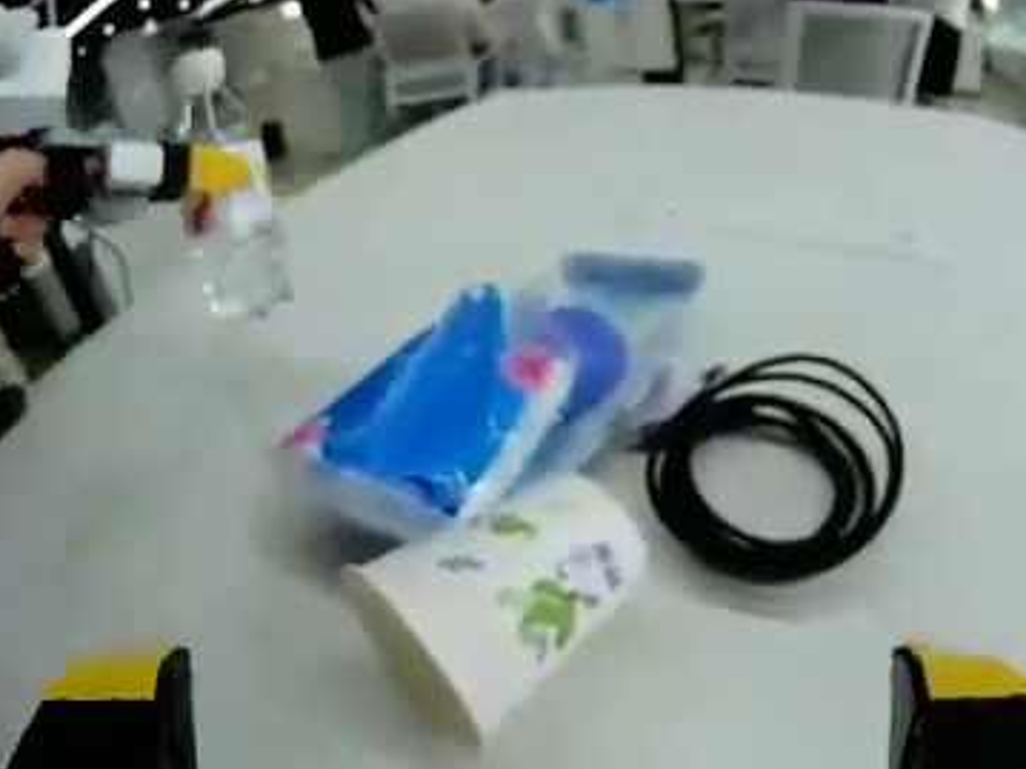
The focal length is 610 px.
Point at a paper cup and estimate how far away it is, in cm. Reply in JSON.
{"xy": [490, 601], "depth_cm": 15.7}
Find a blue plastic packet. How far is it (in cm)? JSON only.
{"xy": [481, 390], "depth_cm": 27.3}
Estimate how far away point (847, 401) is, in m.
0.274
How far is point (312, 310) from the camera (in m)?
0.443
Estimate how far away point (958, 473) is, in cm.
22.4
